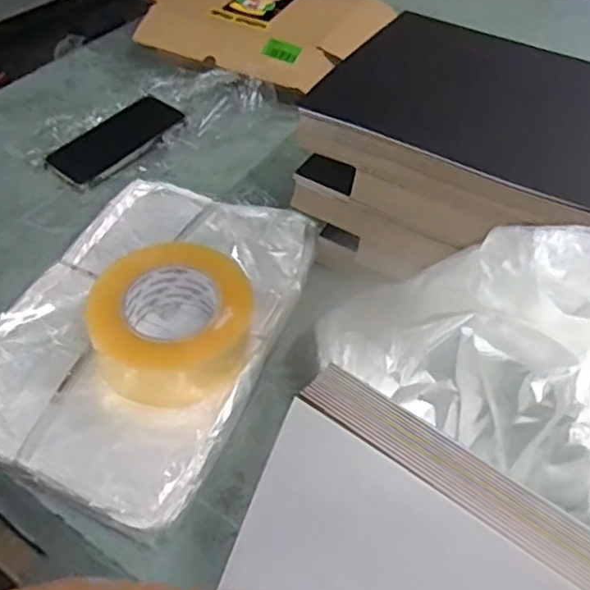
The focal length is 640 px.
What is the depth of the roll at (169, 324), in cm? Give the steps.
Edge pixels: (84, 318), (253, 318)
Actual span across the line of sight ≈ 13.7 cm
Apparent span = 253 - 84 = 169 px
Depth = focal length × actual span / apparent span = 640 × 13.7 / 169 = 51.9 cm
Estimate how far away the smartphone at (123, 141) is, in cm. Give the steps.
Edge pixels: (61, 176), (175, 108)
Actual span across the line of sight ≈ 16.0 cm
Apparent span = √((175 - 61)² + (176 - 108)²) = 133 px
Depth = focal length × actual span / apparent span = 640 × 16.0 / 133 = 77.0 cm
